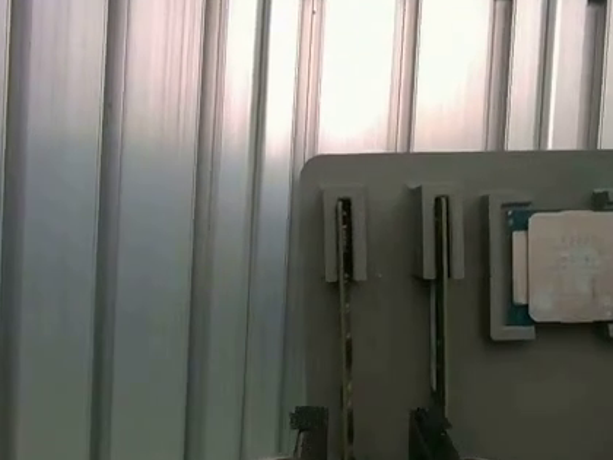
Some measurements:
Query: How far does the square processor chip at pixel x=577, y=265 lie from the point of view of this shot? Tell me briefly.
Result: About 21.5 cm.
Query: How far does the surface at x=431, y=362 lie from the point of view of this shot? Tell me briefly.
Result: About 22.4 cm.
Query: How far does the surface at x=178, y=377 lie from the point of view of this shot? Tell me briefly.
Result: About 24.1 cm.
